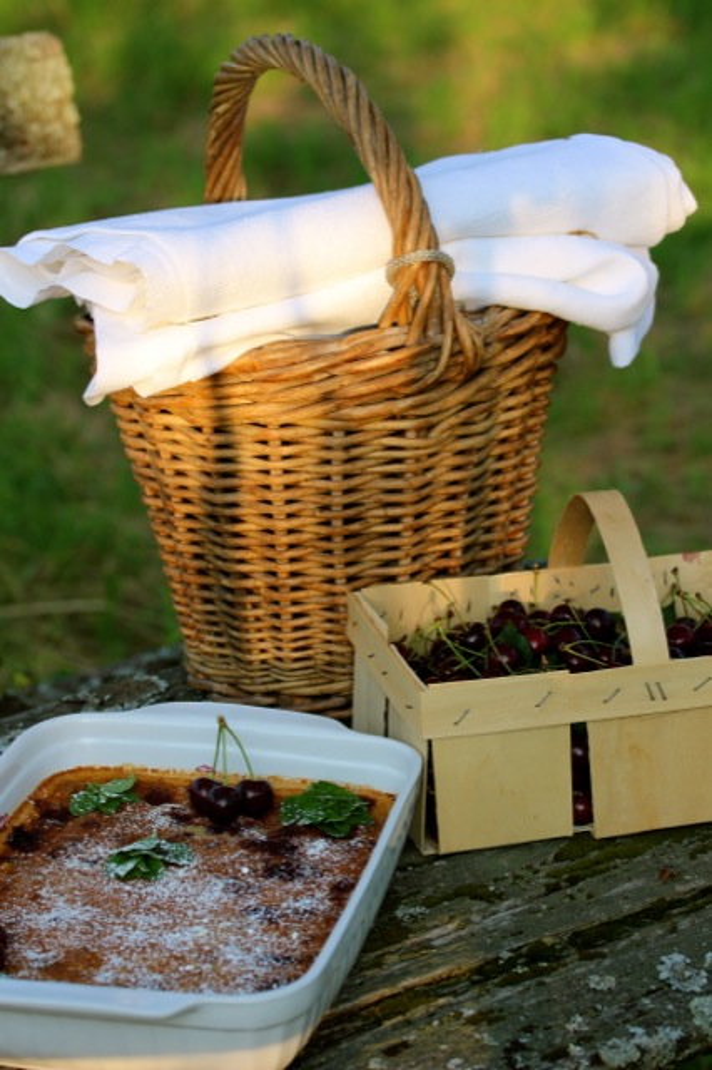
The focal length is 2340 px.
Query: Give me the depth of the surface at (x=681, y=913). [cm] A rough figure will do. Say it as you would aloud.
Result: one hundred thirty centimetres
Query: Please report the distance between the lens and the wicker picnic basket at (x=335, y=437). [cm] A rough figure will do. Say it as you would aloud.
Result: one hundred forty-one centimetres
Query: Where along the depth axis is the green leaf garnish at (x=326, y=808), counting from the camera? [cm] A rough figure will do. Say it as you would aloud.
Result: one hundred thirty centimetres
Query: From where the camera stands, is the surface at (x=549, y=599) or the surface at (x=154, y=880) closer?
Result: the surface at (x=154, y=880)
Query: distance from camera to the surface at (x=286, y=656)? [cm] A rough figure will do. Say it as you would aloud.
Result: one hundred forty-nine centimetres
